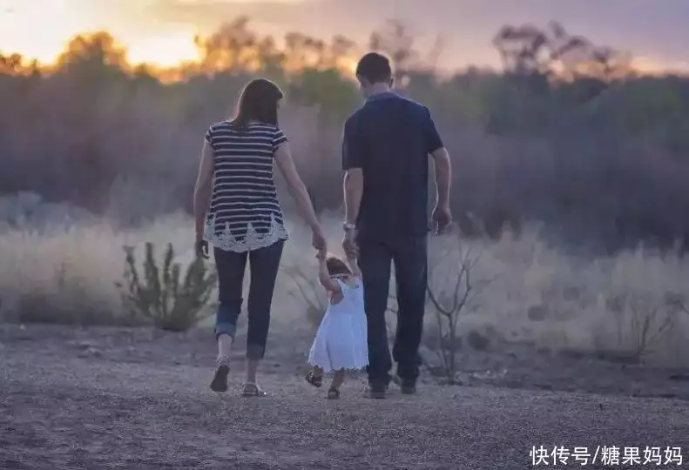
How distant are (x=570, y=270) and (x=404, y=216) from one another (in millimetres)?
20123

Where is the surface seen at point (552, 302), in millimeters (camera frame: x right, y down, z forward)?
(2523, 818, 30594)

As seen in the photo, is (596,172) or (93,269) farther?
(596,172)

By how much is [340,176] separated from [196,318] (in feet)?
93.2

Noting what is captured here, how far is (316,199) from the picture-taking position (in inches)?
2079

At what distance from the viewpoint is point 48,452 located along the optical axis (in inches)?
445

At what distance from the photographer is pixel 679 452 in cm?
1195

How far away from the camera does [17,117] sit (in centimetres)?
6875

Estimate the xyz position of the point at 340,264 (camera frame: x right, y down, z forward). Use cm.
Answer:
(-3, 18, 1548)

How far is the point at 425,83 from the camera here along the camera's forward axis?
71.0 meters

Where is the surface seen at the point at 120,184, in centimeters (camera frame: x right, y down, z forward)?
(-509, -114, 5737)

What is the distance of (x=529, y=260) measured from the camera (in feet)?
119

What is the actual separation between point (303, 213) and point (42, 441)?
3.56 m

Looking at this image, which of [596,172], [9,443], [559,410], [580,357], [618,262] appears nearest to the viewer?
[9,443]

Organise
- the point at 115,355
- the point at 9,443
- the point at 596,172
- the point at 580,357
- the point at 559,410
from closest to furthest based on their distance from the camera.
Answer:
the point at 9,443 < the point at 559,410 < the point at 115,355 < the point at 580,357 < the point at 596,172

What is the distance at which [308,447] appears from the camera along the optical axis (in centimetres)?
1180

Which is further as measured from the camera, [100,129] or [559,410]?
[100,129]

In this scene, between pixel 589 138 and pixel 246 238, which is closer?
pixel 246 238

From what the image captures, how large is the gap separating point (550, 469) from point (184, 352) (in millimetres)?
11142

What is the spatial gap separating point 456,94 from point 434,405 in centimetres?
5869

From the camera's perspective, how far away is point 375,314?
1528cm

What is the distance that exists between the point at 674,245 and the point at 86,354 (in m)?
21.0

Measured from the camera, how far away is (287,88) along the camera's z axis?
71.1 meters
